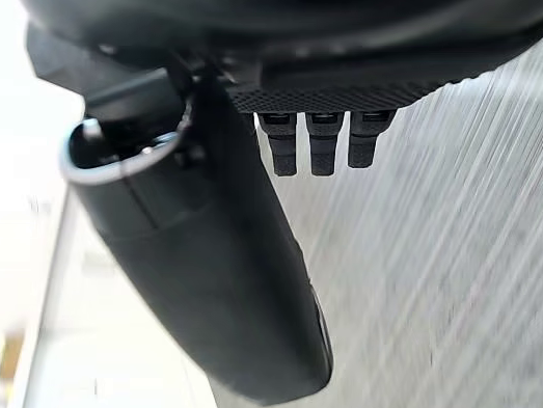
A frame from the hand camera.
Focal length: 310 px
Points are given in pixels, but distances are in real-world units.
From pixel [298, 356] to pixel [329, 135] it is 9.9 cm.
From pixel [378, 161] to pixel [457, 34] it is 86.9 cm.
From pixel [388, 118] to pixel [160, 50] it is 8.6 cm.
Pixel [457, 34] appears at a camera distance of 4.9 cm.
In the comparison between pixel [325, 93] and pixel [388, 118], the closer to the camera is pixel [325, 93].
